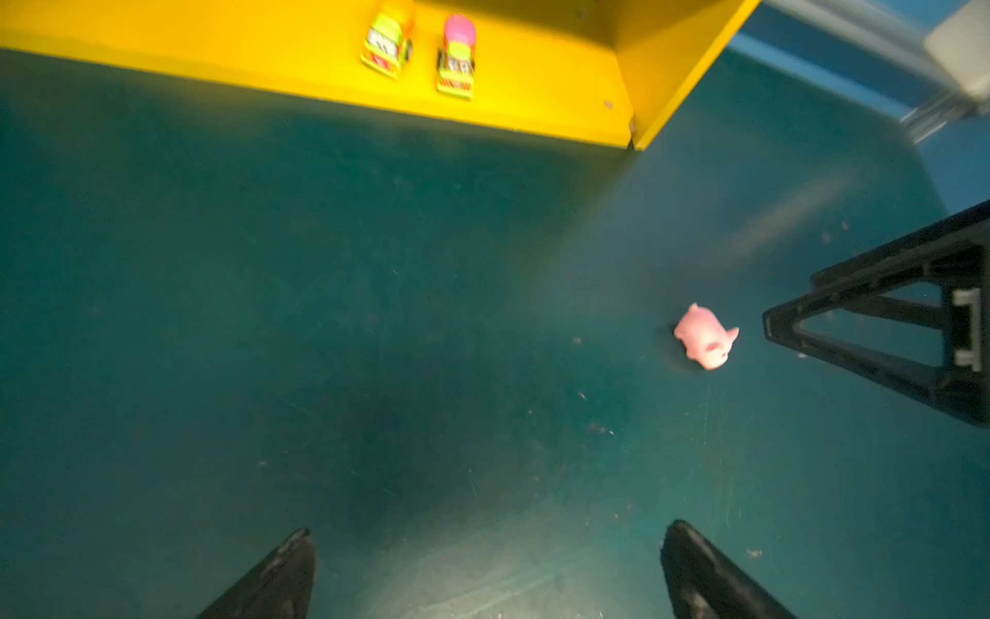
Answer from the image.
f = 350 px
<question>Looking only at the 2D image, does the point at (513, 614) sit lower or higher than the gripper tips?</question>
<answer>lower</answer>
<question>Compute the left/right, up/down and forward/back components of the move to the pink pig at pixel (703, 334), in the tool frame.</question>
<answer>right: 0.169 metres; down: 0.028 metres; forward: 0.177 metres</answer>
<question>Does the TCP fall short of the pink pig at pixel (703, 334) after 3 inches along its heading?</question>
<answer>yes</answer>
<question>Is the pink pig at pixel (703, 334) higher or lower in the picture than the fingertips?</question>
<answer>higher</answer>
